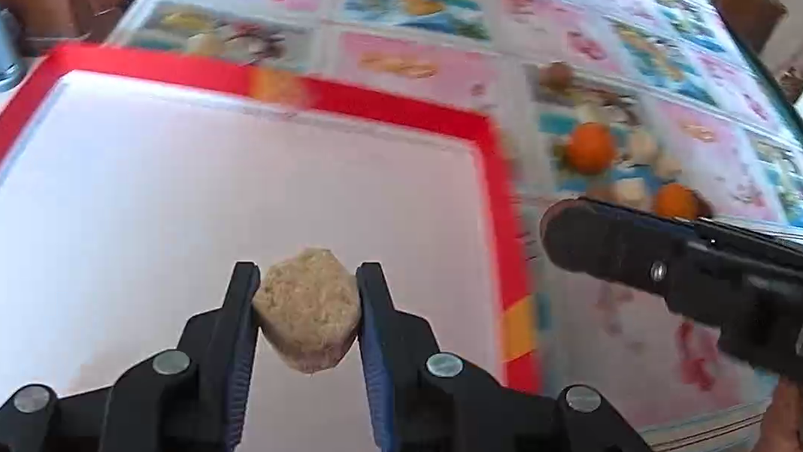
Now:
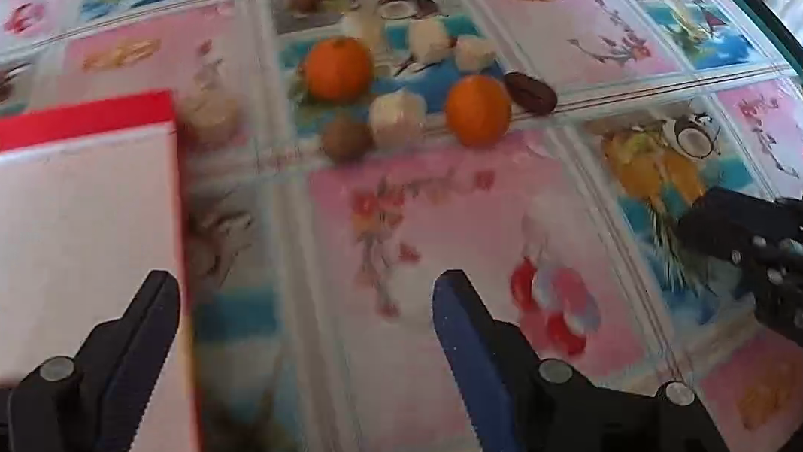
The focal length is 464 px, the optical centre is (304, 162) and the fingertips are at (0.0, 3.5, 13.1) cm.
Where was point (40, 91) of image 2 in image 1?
[319, 65]
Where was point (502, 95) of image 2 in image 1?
[694, 205]
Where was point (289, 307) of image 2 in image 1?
[557, 312]
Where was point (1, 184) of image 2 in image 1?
[306, 137]
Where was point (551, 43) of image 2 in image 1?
[707, 176]
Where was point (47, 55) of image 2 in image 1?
[320, 34]
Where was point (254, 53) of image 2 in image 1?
[516, 109]
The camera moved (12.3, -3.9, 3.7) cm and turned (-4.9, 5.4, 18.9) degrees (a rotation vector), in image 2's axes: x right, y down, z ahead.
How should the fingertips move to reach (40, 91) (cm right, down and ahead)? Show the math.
Match in image 1: (319, 65)
Lens distortion: too large to triangulate
Depth by eye ≈ 25.7 cm
Right of the camera ≈ -16.6 cm
Down from the camera ≈ -4.5 cm
Offset = (right, down, depth) - fingertips = (-16.6, -4.5, 25.7) - (0.0, 3.5, 13.1) = (-16.6, -8.0, 12.6) cm
Between the fingers? no
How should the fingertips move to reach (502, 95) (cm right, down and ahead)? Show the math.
Match in image 1: (694, 205)
Lens distortion: too large to triangulate
Depth by eye ≈ 19.3 cm
Right of the camera ≈ 8.9 cm
Down from the camera ≈ -3.0 cm
Offset = (right, down, depth) - fingertips = (8.9, -3.0, 19.3) - (0.0, 3.5, 13.1) = (8.9, -6.5, 6.2) cm
Between the fingers? no
